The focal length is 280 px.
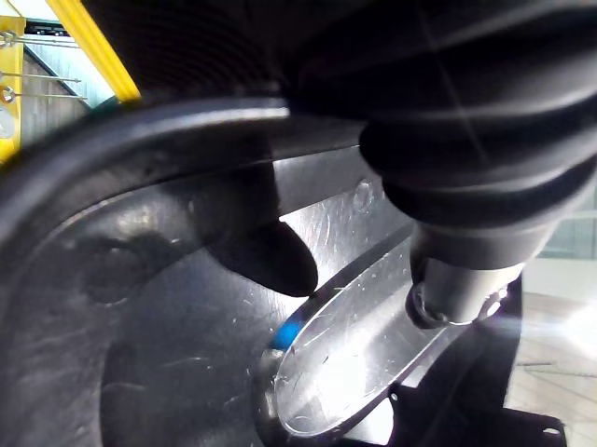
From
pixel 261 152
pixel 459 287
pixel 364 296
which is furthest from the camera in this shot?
pixel 364 296

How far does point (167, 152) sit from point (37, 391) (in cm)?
6.1

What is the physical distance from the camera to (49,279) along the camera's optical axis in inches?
2.44

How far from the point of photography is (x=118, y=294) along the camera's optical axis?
0.077 meters

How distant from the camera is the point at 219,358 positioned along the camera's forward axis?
0.321 feet

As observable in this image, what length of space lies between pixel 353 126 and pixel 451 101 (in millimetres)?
30

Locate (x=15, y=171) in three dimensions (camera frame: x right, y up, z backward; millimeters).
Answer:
(-55, 12, -53)

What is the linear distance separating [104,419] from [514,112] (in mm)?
144

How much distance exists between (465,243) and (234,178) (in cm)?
6.9

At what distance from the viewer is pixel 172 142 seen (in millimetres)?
61

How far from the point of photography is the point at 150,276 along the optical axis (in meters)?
0.079

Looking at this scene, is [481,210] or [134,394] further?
[134,394]

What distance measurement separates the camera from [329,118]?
71 millimetres

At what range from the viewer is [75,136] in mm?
56

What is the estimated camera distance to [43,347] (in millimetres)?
63

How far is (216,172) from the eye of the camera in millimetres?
75

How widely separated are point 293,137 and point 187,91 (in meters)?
0.026

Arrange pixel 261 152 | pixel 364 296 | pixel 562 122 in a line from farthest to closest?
pixel 364 296
pixel 261 152
pixel 562 122

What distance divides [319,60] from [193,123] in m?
0.030

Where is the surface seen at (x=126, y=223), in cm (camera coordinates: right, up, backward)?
(-4.3, 0.2, -6.8)

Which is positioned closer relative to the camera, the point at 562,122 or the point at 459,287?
the point at 562,122

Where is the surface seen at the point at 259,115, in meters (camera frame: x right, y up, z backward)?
(-0.011, 0.027, -0.065)

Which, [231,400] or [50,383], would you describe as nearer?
[50,383]
